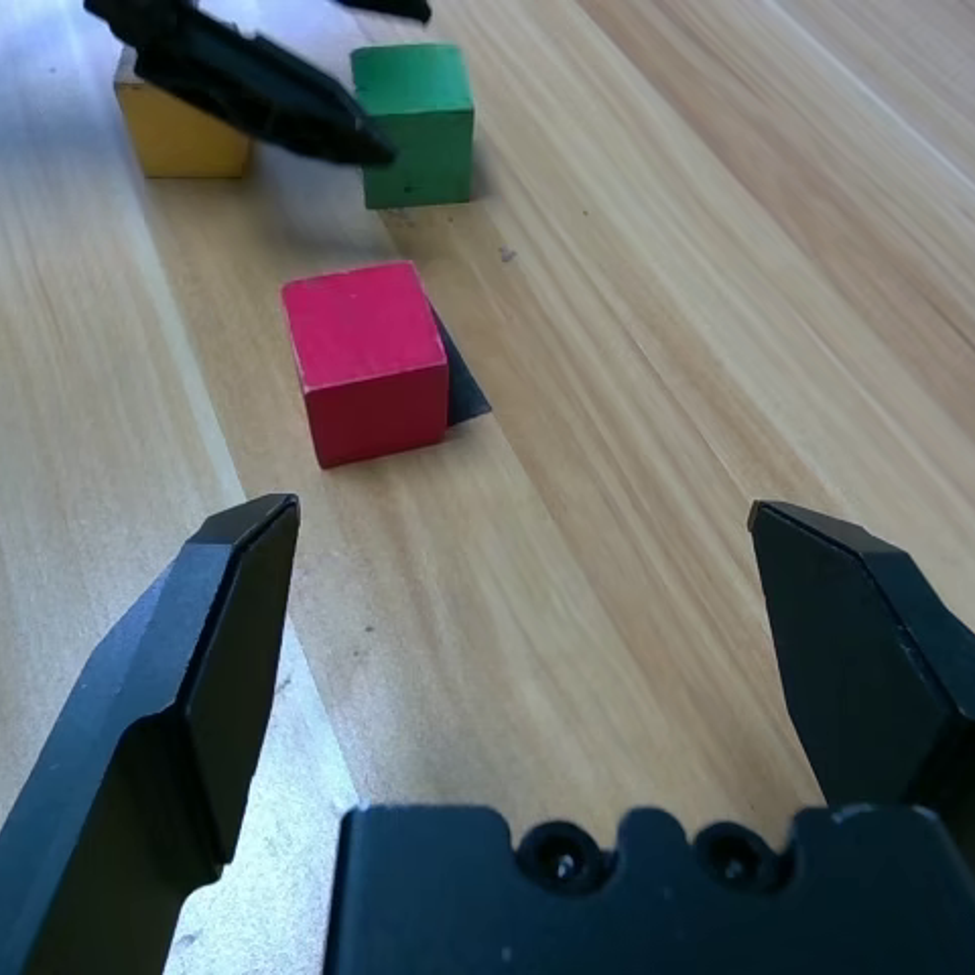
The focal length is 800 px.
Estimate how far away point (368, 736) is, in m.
0.202
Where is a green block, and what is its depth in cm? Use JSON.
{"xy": [413, 86], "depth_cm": 27.4}
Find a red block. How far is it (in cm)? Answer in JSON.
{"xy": [362, 326], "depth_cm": 22.0}
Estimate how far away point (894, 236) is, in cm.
30.0
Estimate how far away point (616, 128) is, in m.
0.328
